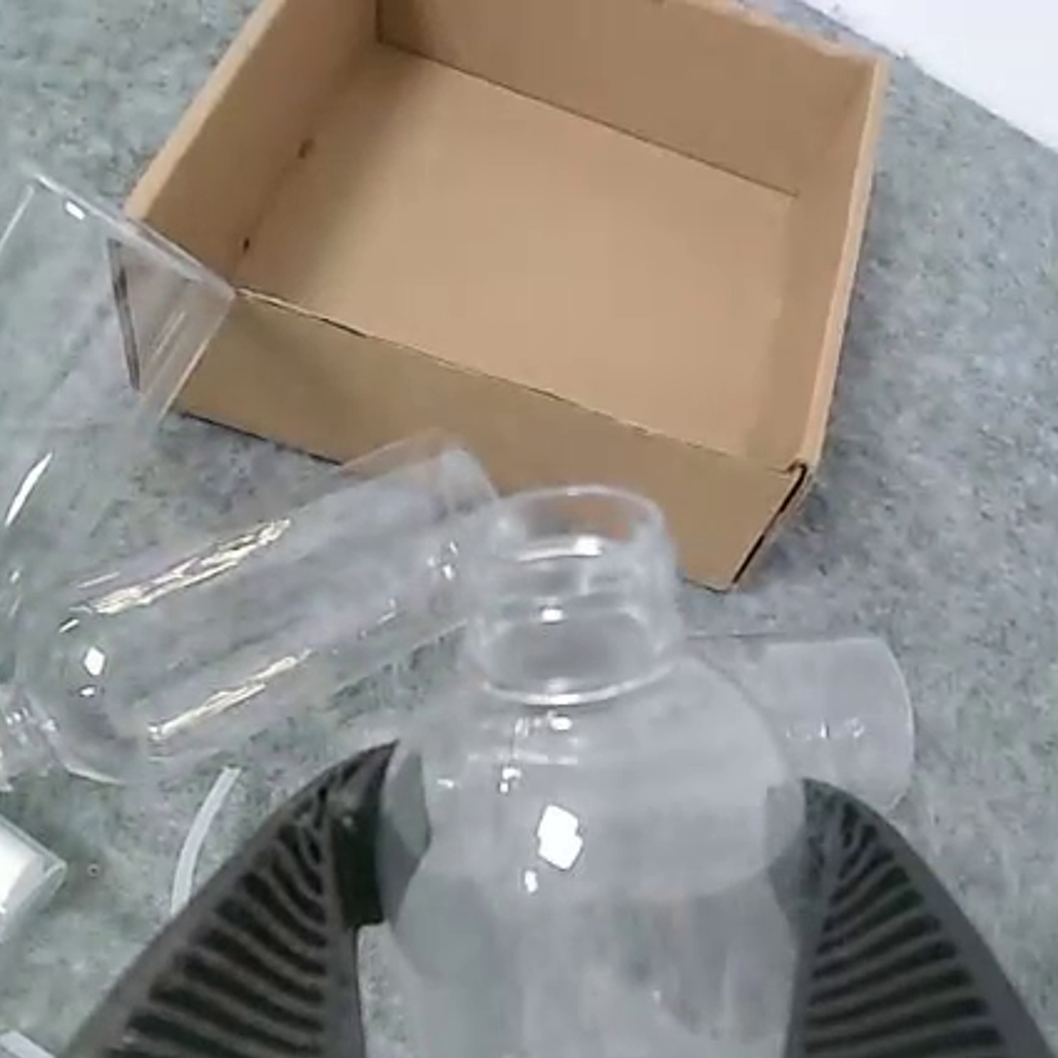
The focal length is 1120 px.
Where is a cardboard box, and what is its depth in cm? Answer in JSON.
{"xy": [484, 411], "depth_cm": 24.8}
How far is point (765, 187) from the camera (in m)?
0.37
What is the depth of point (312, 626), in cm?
25.3
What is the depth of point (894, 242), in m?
0.38
